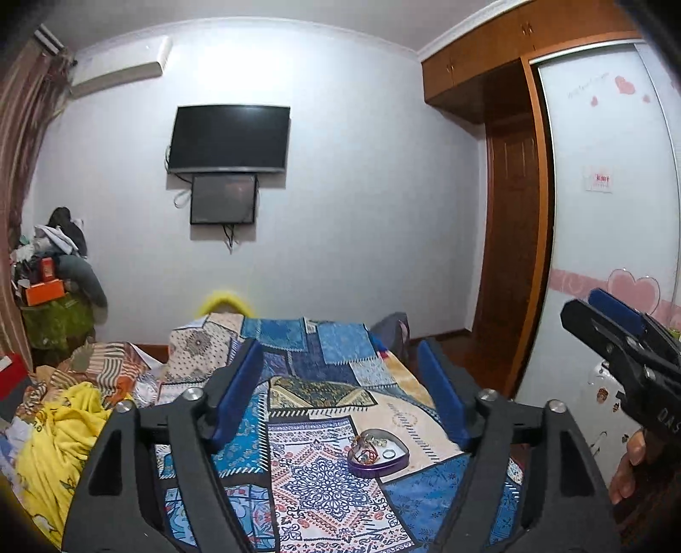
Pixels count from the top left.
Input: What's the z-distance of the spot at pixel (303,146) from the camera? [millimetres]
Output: about 1509 millimetres
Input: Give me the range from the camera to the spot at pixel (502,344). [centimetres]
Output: about 184.5 centimetres
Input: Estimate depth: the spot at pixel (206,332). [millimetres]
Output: about 737 millimetres
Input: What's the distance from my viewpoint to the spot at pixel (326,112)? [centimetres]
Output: about 150.5 centimetres
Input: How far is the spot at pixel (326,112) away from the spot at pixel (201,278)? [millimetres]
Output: about 1338 millimetres
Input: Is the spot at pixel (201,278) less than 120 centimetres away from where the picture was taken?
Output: no
